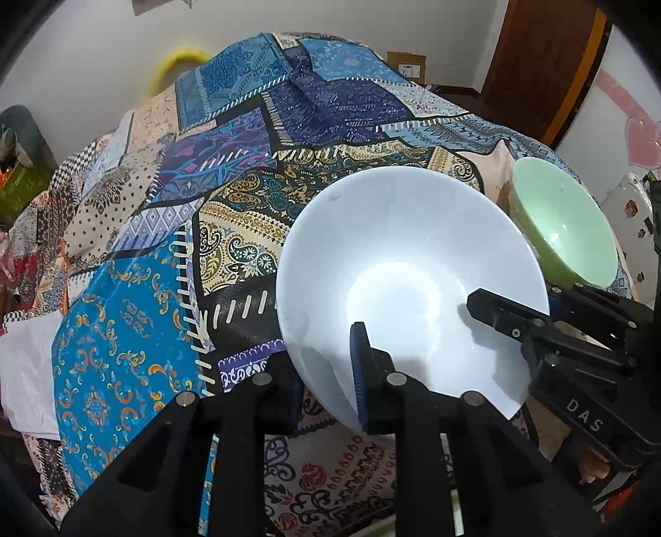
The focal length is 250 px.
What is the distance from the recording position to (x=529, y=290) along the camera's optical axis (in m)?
0.11

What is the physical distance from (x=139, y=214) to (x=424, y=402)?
258 mm

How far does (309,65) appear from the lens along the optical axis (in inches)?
14.53

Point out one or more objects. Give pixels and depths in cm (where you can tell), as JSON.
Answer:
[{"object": "brown wooden door", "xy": [541, 70]}, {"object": "patchwork bedspread", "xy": [136, 314], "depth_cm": 14.9}]

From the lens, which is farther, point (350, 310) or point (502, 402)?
point (350, 310)

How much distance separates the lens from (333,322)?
12.3 centimetres

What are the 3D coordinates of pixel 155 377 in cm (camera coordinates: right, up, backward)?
(-12.1, -7.6, -13.1)

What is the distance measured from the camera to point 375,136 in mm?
285

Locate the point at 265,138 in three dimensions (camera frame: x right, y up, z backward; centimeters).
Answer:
(-8.3, 16.0, -27.9)

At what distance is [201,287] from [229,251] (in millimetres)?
29

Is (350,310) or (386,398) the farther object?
(350,310)

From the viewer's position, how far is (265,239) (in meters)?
0.15

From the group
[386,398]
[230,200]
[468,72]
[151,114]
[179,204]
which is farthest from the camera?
[468,72]

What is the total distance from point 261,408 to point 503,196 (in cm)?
24.8

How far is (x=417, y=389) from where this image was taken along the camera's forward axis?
6.9cm

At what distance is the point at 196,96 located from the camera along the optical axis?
0.39 meters

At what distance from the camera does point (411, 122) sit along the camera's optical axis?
0.995 feet

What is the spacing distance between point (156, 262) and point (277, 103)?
1.091 feet
